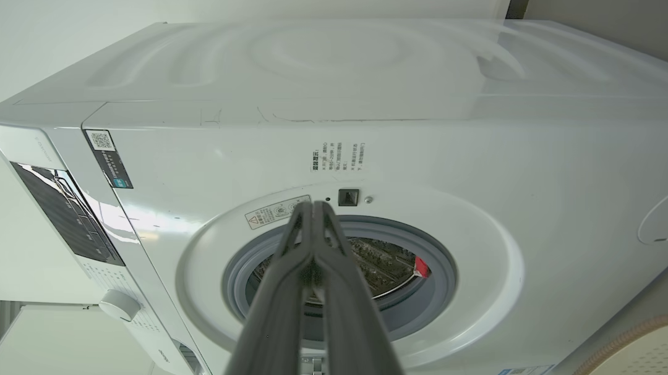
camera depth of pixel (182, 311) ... 0.43m
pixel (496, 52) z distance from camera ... 0.45m
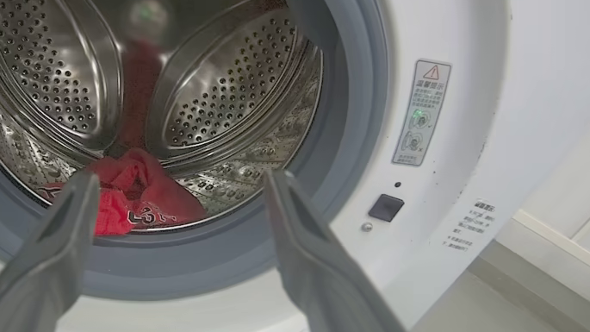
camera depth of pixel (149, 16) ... 0.59m
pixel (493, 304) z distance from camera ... 1.47m
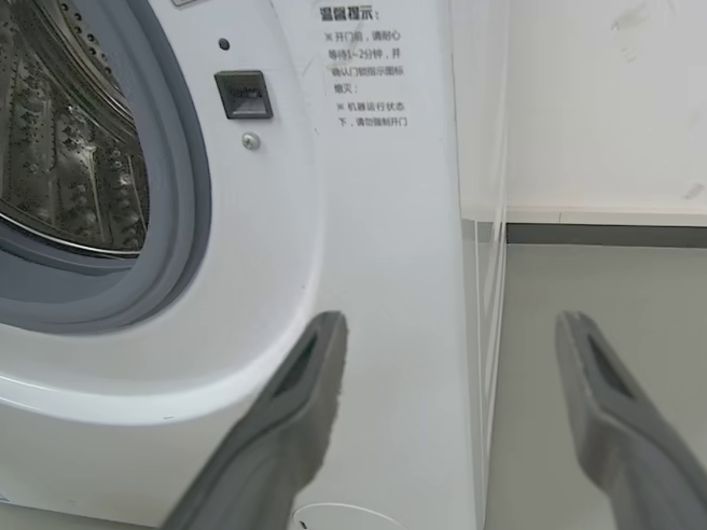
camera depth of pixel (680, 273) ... 0.79m
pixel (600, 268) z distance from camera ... 0.83m
